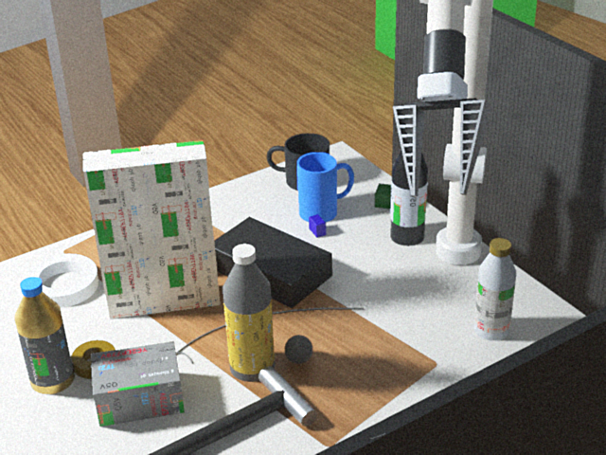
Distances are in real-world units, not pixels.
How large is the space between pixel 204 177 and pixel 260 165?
77.47 inches

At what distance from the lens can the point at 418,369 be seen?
1.498 meters

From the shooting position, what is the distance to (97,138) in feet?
10.857

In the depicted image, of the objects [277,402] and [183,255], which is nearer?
[277,402]

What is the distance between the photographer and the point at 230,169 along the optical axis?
11.292 feet

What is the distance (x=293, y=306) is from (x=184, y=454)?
34.9cm

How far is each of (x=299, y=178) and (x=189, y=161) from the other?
34.7 cm

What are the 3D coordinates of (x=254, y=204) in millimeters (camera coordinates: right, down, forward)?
(-90, -43, 1872)

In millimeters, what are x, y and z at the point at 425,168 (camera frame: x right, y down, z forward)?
(203, -98, 1683)

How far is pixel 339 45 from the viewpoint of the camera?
13.882 ft

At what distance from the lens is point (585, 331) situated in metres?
1.233

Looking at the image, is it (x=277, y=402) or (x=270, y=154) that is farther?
(x=270, y=154)

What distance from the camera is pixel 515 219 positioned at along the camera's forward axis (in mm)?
1882

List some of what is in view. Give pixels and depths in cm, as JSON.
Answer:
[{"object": "hammer", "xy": [246, 415], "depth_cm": 139.8}, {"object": "ball", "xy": [298, 349], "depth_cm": 148.7}]

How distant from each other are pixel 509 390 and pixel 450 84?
36.5 centimetres

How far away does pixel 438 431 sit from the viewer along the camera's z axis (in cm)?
115.8

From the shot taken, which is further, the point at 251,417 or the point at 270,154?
the point at 270,154

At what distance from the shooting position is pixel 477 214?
6.490 ft
